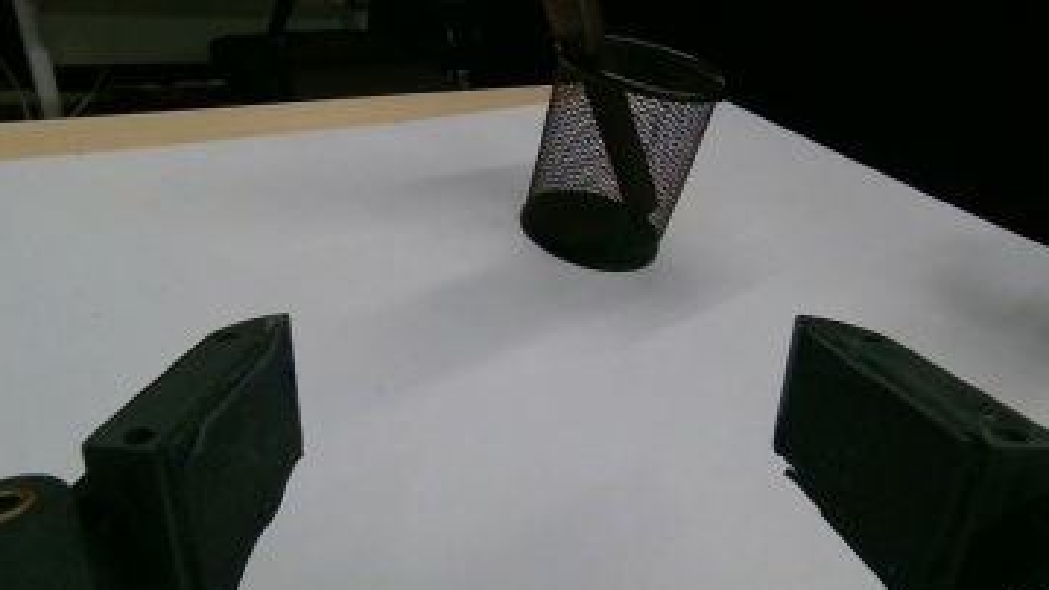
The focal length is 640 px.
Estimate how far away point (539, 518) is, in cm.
21.2
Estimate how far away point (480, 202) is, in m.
0.381
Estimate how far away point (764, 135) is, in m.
0.602
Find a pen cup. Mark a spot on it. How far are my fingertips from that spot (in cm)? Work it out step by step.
Where the fingertips would meet: at (556, 362), depth ≈ 11.2 cm
Pen cup: at (629, 109), depth ≈ 29.1 cm
Forward = object depth - fingertip depth = 29.1 - 11.2 = 17.9 cm
Right of the fingertips ≈ 5.0 cm
Down from the fingertips ≈ -11.3 cm
Straight-line distance = sqrt(forward^2 + right^2 + down^2) = sqrt(17.9^2 + 5.0^2 + (-11.3)^2) = 21.8 cm
